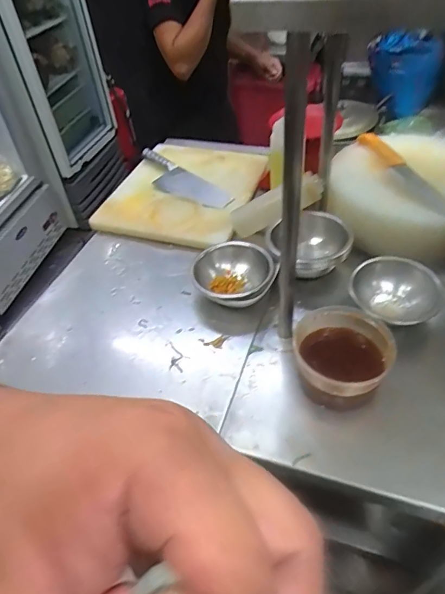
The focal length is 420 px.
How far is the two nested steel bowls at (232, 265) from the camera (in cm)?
82.4
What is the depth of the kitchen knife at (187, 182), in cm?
109.0
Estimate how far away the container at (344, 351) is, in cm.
66.9
